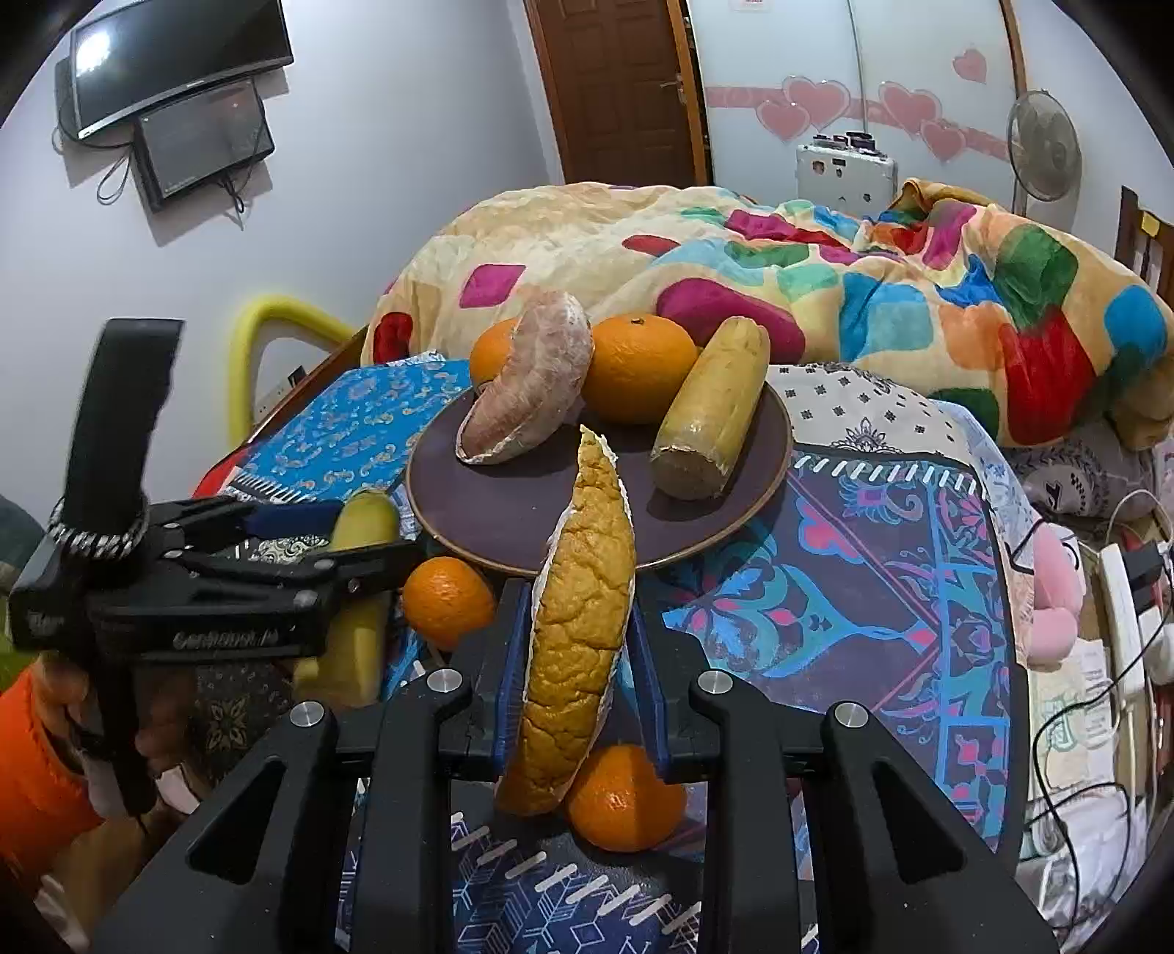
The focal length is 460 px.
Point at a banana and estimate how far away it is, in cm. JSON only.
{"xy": [712, 404], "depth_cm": 18.1}
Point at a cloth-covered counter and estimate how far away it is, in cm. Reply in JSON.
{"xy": [866, 588], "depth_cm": 15.2}
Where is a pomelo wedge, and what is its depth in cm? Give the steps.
Location: (529, 390)
Edges: (489, 464), (578, 303)
Size in the image = √((578 − 489)² + (464 − 303)²) = 184 px
Real size ≈ 9.2 cm
Distance from the camera = focal length × real size ÷ size in the image = 460 × 9.2 ÷ 184 = 23.0 cm
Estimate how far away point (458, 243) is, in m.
0.68
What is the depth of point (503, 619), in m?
0.10
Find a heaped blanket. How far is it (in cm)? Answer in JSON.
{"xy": [808, 279], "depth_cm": 44.1}
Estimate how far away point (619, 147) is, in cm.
207.8
